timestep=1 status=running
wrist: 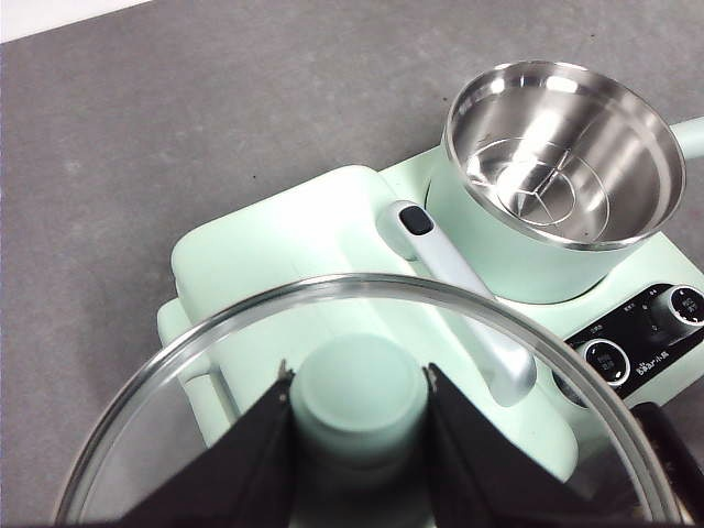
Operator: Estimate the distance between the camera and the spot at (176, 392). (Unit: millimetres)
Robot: 324 mm
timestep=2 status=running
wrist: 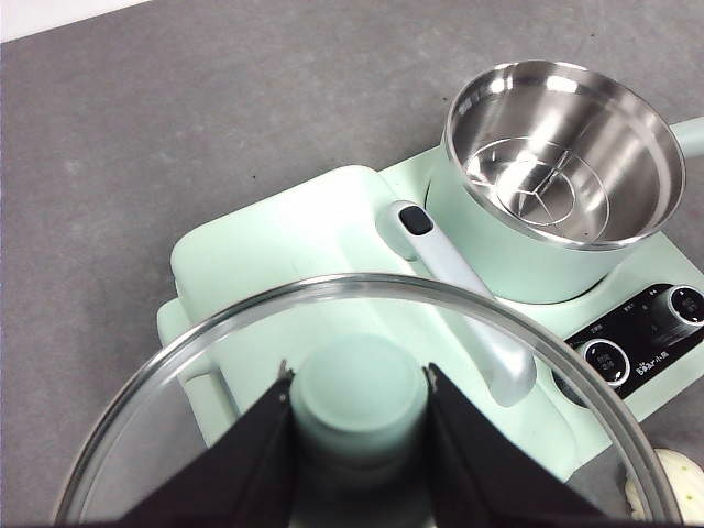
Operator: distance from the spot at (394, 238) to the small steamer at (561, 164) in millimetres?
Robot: 167 mm
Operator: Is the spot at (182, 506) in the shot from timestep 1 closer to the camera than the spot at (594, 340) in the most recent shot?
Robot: yes
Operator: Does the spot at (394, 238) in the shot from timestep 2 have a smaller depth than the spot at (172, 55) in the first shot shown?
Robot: yes
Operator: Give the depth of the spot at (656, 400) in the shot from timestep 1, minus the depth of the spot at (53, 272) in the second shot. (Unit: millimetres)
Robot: -74 mm
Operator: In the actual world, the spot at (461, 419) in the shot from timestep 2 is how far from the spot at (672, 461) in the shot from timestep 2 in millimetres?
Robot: 353 mm
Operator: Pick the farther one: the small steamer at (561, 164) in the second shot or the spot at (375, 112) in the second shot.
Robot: the spot at (375, 112) in the second shot
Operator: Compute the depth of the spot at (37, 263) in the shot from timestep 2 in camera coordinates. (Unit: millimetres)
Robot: 415 mm
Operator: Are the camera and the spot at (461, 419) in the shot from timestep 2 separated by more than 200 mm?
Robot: no
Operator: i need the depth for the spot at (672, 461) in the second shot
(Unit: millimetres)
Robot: 358 mm
